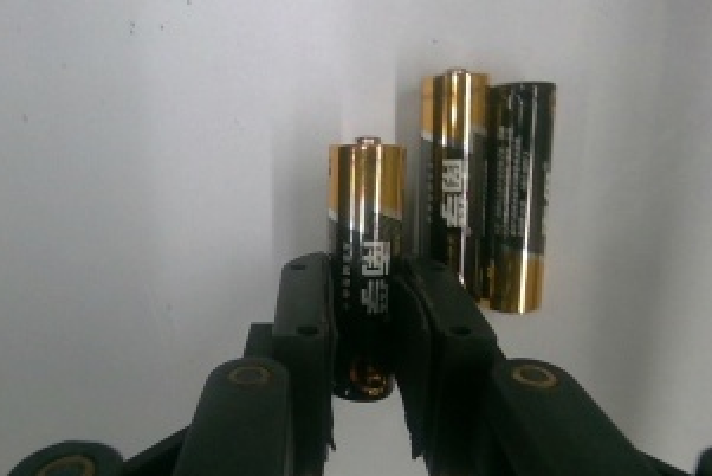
> how long is the copper-and-black battery @ (365, 162)
Give it in centimetres. Answer in a sentence.
I'd say 4.6 cm.
> need width of the copper-and-black battery @ (365, 162)
Give it in centimetres. Tell me briefly.
Roughly 1.1 cm.
> What distance is the copper-and-black battery @ (365, 162) from the camera at (centimetres)? Tell me briefly.
About 8.4 cm.
